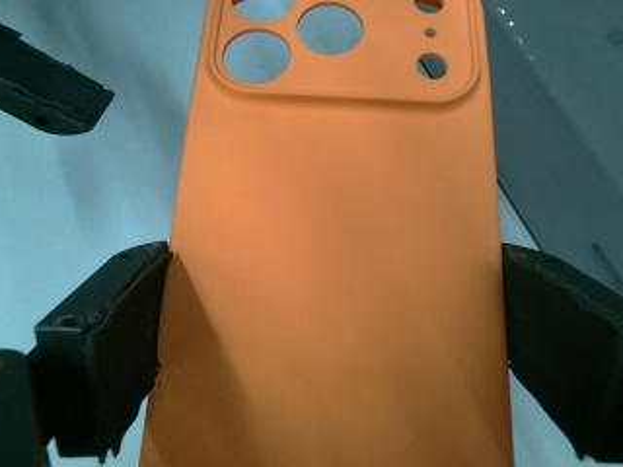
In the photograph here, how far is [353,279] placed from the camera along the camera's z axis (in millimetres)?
81

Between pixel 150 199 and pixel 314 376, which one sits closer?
pixel 314 376

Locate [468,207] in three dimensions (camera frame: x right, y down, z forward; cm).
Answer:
(3.1, -0.5, 8.5)

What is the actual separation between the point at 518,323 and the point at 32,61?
0.130 m

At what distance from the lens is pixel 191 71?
179mm

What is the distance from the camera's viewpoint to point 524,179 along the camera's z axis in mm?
170

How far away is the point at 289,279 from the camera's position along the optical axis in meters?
0.082

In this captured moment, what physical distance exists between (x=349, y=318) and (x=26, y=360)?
0.173 ft

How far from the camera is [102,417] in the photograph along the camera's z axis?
0.060m

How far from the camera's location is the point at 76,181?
0.165m

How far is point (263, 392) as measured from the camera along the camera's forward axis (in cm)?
7.7

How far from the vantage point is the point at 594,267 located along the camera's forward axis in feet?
0.531

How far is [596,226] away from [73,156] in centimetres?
20.8

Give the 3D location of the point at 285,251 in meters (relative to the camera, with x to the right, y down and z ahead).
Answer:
(-0.005, 0.004, 0.083)

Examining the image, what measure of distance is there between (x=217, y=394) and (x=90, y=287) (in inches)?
1.18

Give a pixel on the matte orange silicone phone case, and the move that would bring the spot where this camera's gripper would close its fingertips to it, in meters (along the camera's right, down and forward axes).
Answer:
[333,242], offset (0.002, -0.005, -0.030)

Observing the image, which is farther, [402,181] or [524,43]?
[524,43]
